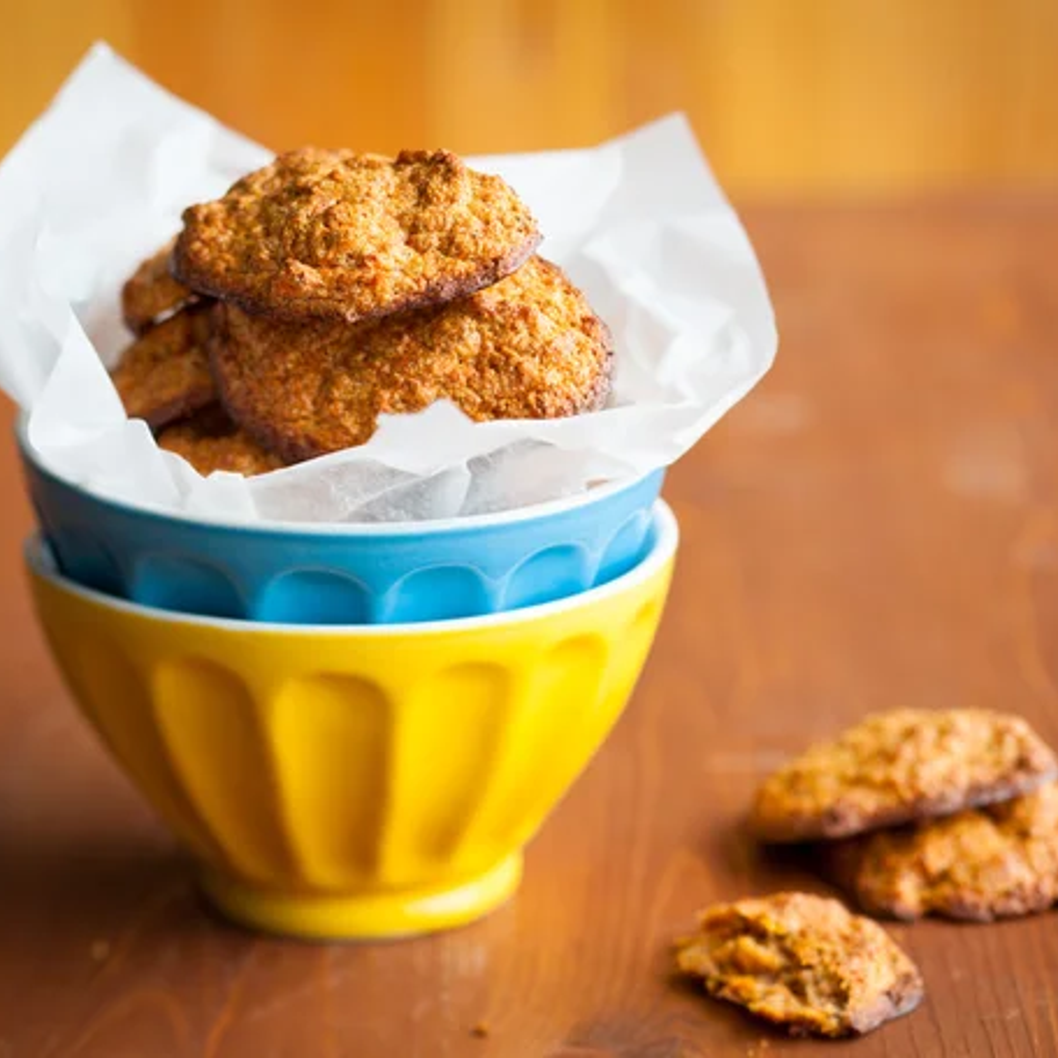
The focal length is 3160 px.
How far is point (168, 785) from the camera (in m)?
0.575
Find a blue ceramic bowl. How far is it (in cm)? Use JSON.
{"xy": [344, 555], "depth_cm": 54.0}
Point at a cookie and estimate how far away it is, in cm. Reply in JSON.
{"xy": [416, 365], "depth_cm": 55.0}
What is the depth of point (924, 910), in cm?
59.0
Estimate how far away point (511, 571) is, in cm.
55.2
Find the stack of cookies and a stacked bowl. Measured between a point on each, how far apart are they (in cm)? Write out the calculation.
Stack of cookies: at (351, 312), depth ~ 53.8 cm
Stacked bowl: at (351, 687), depth ~ 55.4 cm
Offset in the image plane ~ 6.5 cm
Depth offset = 55.4 - 53.8 = 1.6 cm
Distance = sqrt(offset in the image plane**2 + depth offset**2) = sqrt(6.5**2 + 1.6**2) = 6.7 cm
